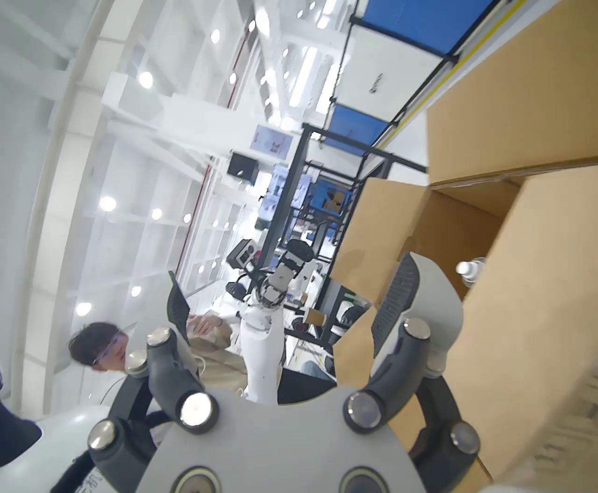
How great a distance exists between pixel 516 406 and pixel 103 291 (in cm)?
464.4

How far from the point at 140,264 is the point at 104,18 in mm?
3577

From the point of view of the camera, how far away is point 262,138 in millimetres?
3146

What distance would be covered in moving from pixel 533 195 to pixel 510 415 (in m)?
0.17

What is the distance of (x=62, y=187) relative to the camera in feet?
8.00

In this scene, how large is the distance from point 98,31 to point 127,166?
1.65m

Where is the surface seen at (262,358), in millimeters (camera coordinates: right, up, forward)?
(-74, -281, 552)

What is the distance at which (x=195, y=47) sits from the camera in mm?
3324

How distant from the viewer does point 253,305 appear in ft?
1.69

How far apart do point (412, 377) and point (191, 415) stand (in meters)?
0.06

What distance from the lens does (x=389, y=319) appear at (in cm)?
8.2

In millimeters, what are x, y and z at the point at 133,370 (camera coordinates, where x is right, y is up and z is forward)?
(-52, -42, 72)

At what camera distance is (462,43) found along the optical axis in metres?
1.91

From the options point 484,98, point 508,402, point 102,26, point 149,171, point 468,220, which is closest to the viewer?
point 508,402

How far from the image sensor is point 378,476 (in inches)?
1.74

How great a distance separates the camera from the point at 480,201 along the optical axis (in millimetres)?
315

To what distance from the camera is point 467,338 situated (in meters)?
0.20

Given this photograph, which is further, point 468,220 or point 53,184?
point 53,184

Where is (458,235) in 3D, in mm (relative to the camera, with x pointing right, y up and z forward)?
(275, 13, 362)

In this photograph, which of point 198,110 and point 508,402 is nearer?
point 508,402

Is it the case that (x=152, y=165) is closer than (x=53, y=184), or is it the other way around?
(x=53, y=184)

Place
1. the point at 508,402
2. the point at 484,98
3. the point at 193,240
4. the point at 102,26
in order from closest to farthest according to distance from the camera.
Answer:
the point at 508,402, the point at 484,98, the point at 102,26, the point at 193,240

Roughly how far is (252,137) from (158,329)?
3.48 meters
